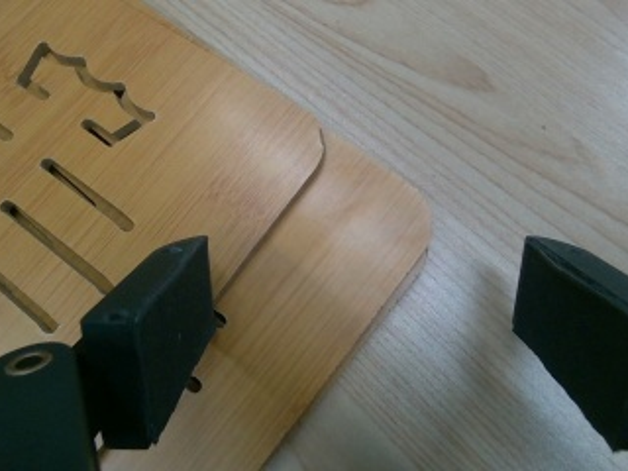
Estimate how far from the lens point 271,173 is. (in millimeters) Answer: 115 mm
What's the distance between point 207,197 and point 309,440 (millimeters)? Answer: 67 mm
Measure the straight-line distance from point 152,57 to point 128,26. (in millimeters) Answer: 16 mm
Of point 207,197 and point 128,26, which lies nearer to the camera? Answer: point 207,197
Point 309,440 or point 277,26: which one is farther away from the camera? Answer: point 277,26
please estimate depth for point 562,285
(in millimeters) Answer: 75 mm
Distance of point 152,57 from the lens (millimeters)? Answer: 130 mm
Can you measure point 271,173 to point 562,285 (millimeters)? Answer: 74 mm
